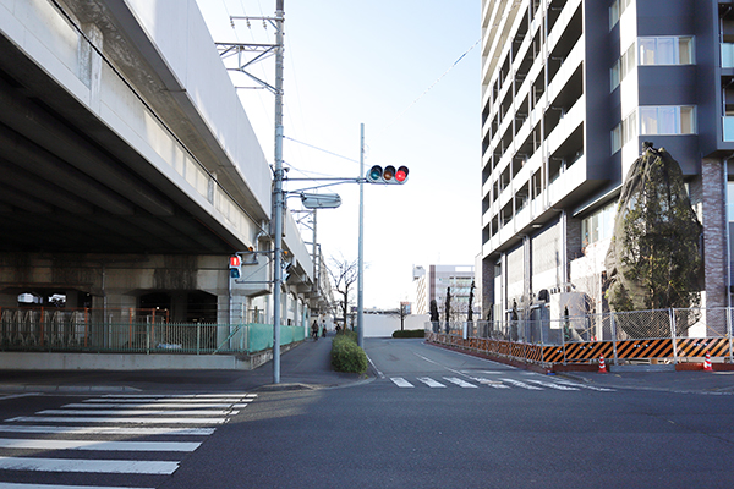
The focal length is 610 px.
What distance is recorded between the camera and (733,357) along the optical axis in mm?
21891

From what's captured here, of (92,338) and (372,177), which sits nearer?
(372,177)

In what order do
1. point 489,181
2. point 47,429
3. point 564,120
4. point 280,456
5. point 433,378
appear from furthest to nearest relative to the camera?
1. point 489,181
2. point 564,120
3. point 433,378
4. point 47,429
5. point 280,456

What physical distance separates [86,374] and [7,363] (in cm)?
446

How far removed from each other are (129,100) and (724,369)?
20582 millimetres

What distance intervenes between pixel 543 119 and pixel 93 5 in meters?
33.9

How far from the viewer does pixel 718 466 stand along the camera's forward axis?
23.6 feet

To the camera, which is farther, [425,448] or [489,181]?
[489,181]

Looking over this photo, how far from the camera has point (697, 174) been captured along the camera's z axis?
26719 mm

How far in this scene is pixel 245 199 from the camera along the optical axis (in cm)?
2273

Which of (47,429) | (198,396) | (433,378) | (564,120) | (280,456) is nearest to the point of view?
(280,456)

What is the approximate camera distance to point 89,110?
30.7 feet

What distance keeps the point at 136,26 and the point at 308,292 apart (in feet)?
215

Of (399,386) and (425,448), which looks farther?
(399,386)

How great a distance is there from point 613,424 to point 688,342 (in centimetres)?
1392

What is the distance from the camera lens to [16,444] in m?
8.58

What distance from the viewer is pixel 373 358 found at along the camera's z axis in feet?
106

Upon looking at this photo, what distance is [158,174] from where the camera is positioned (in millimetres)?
13195

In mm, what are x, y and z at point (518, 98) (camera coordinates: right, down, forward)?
(11754, -11373, 47406)

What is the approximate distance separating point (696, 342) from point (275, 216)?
15.6 m

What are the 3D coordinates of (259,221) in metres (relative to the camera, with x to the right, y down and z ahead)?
(-4.72, -1.00, 26.89)

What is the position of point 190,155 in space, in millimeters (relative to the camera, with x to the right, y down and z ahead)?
(-4510, -2263, 15547)

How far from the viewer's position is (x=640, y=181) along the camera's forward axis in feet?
81.4
